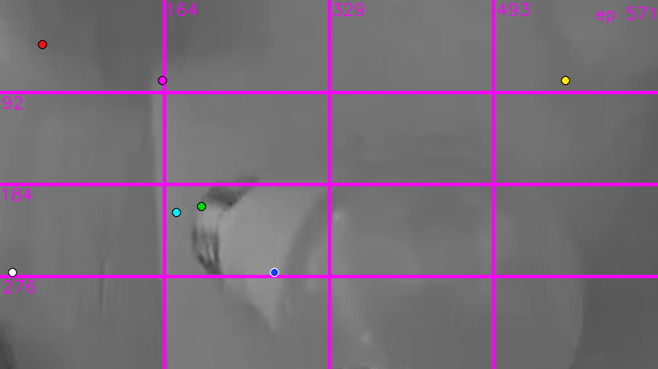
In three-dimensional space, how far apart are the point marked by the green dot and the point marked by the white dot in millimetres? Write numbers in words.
seventy millimetres
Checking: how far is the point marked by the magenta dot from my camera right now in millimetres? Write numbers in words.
two hundred eighty-four millimetres
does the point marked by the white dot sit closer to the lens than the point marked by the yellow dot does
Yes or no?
no
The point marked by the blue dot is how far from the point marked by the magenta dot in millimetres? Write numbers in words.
one hundred eight millimetres
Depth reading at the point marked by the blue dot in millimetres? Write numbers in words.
two hundred six millimetres
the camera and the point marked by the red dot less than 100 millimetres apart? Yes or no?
no
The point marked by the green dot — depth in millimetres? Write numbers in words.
two hundred thirty-eight millimetres
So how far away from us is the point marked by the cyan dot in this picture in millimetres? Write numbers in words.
two hundred forty-six millimetres
